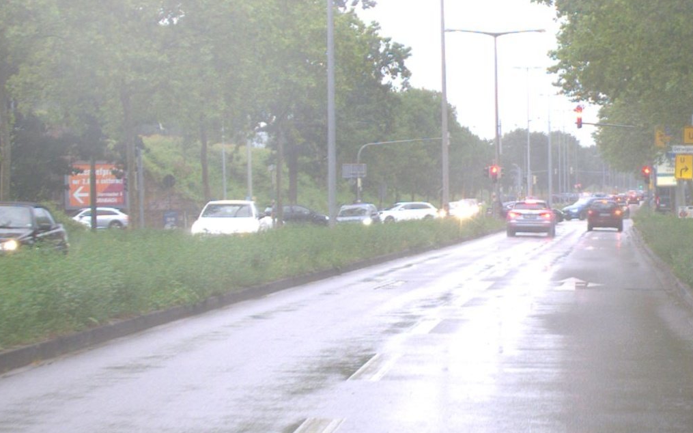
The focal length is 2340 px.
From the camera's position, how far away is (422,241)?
5716cm

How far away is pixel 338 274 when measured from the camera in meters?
39.0

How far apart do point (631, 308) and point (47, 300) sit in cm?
942

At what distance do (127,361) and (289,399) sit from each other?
3308 millimetres

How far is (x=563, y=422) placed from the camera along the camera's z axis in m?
14.6

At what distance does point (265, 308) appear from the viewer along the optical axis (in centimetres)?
2765

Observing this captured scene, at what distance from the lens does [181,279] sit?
27.1 meters

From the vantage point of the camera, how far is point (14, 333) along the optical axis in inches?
768

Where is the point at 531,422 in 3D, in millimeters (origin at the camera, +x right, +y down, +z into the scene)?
(1155, 1279, 14590)

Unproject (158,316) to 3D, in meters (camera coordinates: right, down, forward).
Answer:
(-1.98, 1.05, 24.90)

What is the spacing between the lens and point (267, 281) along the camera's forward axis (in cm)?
3278

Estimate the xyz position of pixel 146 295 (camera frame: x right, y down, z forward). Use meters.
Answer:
(-2.12, 0.83, 24.93)

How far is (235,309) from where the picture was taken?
1087 inches

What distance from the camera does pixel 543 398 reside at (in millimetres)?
16268

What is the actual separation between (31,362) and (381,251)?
28.7m
